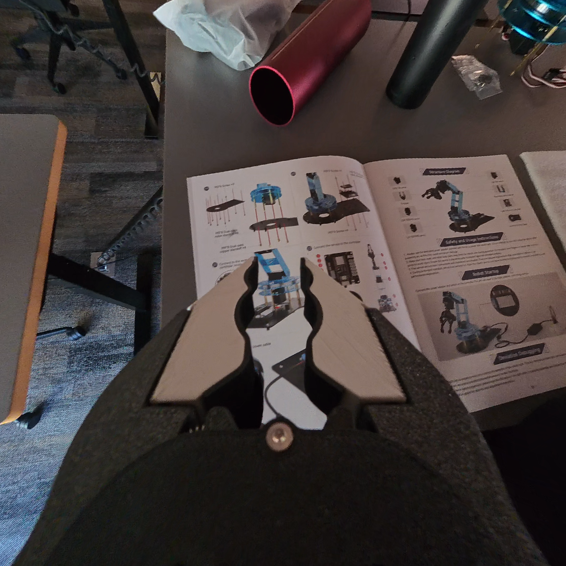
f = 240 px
(1) The red tube at <306, 61> and the open manual at <352, 245>: distance? Reply in plain English.
Solution: Close to 20.5 cm.
(2) Give me the direct distance from the surface at <69, 149> to the surface at <73, 384>. Reply in plain English.
Solution: Just about 136.1 cm.
(3) Compute the depth of the red tube at <306, 61> in camera coordinates. Reply in plain English.
Solution: It's roughly 25.6 cm from the lens.
(4) What is the true 3D distance from the surface at <501, 159> to the surface at <278, 223>? Reply in plain English.
Solution: About 32.4 cm apart.
(5) Give me the range from the camera to the surface at <278, 223>. Reply in plain English.
Solution: It's about 24.9 cm away.
(6) Which has the larger depth value, the surface at <235, 253> or the surface at <501, 159>? Reply in plain English.
Solution: The farther one is the surface at <501, 159>.
(7) Tell me the distance from the viewpoint to the open manual at <352, 245>. Reply in plain English.
Solution: Its depth is about 24.7 cm.
